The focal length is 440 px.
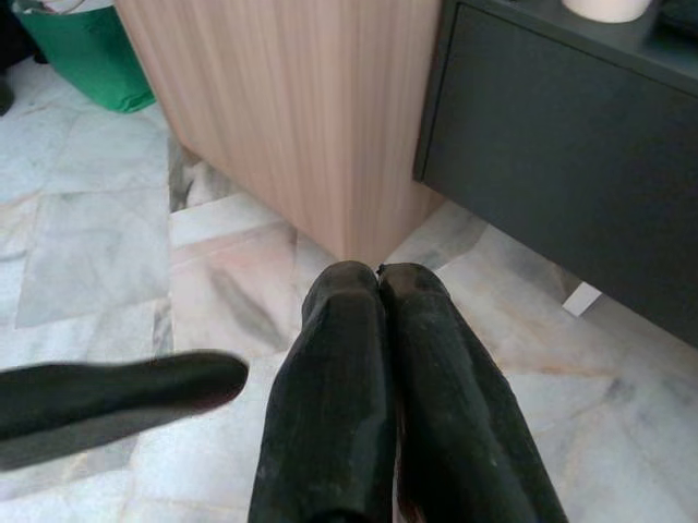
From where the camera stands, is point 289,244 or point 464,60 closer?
point 464,60

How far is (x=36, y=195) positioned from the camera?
3.594 feet

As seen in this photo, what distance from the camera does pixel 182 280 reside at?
3.144 ft

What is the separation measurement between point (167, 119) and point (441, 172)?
2.150 feet

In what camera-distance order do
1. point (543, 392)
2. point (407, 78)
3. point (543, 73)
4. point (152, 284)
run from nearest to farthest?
point (543, 73) < point (407, 78) < point (543, 392) < point (152, 284)

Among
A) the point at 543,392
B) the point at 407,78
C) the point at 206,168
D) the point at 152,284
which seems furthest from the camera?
the point at 206,168

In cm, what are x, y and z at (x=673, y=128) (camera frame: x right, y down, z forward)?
(35.0, -14.0, 46.7)

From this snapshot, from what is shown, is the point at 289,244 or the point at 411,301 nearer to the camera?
the point at 411,301

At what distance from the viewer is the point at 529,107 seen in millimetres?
565

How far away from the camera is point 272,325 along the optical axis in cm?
89.9

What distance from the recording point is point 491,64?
56.1 cm

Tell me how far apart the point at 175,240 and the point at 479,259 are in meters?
0.69

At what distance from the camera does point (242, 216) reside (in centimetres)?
104.9

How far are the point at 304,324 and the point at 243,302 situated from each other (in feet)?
2.88

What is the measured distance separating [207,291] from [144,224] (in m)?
0.25

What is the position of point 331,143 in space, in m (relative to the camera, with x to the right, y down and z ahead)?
(-0.022, -0.164, 0.626)

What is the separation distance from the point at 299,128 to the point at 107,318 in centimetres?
59.1

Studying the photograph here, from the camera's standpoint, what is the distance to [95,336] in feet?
2.93

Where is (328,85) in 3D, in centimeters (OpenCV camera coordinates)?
(-2.2, -21.3, 54.1)

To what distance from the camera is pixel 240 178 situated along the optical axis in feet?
3.11

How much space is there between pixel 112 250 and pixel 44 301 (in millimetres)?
171

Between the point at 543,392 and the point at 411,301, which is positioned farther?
the point at 543,392

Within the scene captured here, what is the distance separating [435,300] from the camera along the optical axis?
74 millimetres
